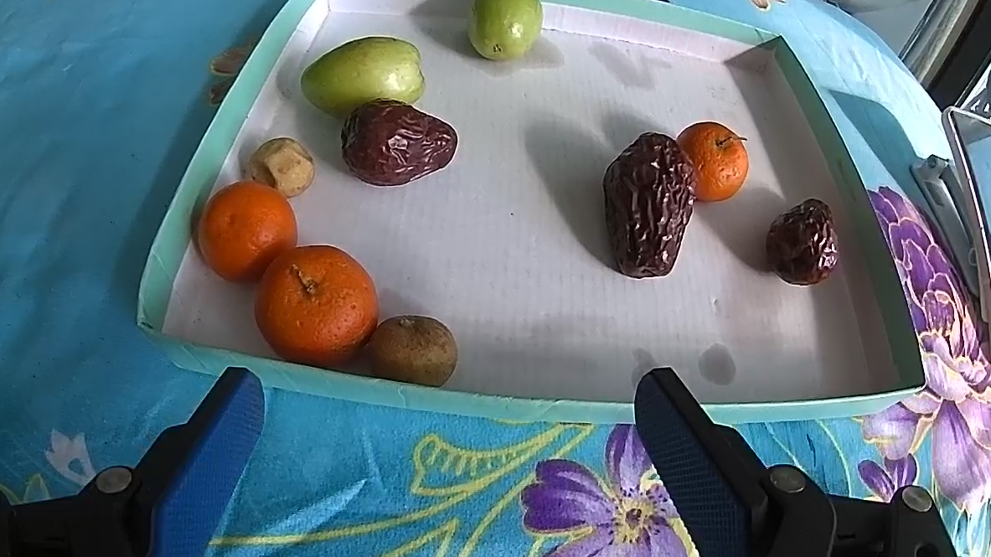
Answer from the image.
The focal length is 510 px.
### In the camera's view, should the gripper head left or right to get from the brown fruit at column 650, row 182 to the dark wrinkled date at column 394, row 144?
Left.

### Trading the positions of the brown fruit at column 650, row 182 and the small orange at column 315, row 306, which of them, the small orange at column 315, row 306 or the brown fruit at column 650, row 182, moves to the right?
The small orange.

### Suppose you trimmed away the right half of the picture. Would most of the small orange at column 315, row 306 remain?
Yes.

